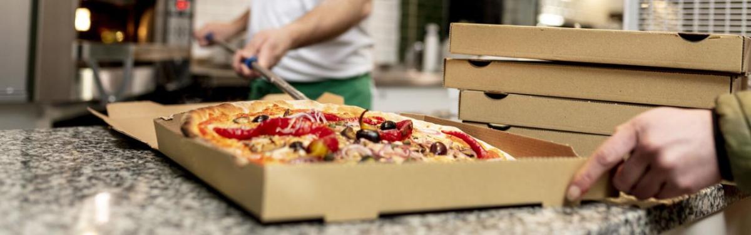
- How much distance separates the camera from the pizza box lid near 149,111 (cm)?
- About 124.2 cm
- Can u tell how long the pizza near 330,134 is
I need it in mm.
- About 332 mm
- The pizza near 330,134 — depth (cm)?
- About 97.8 cm
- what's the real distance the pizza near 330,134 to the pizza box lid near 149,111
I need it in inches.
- About 14.0 in
